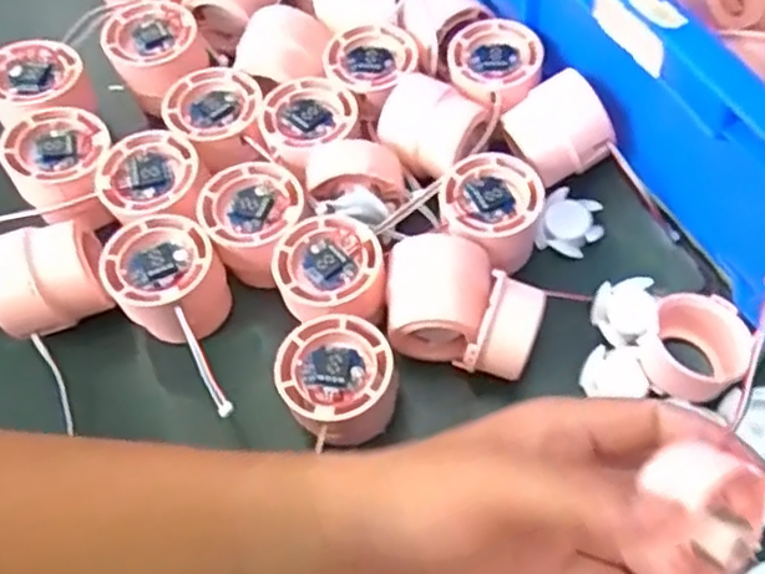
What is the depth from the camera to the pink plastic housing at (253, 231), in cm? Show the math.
Opposite edges: (259, 161), (259, 288)
Actual size parallel to the image plane ~ 6.9 cm
Apparent size = 288 - 161 = 127 px
Focal length ~ 750 px
Distance = focal length * actual size / apparent size = 750 * 6.9 / 127 = 40.7 cm
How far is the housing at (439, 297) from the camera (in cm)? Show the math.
Opposite edges: (439, 232), (439, 362)
Actual size parallel to the image plane ~ 6.7 cm
Apparent size = 362 - 232 = 130 px
Distance = focal length * actual size / apparent size = 750 * 6.7 / 130 = 38.7 cm
